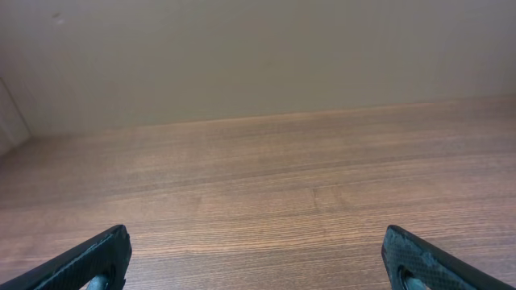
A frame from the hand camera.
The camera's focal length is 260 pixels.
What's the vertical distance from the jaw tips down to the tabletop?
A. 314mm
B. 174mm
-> B. 174mm
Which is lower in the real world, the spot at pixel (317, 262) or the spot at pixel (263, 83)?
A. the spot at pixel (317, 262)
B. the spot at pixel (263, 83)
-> A. the spot at pixel (317, 262)
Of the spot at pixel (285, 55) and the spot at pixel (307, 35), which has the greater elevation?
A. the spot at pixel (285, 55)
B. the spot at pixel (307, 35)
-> B. the spot at pixel (307, 35)
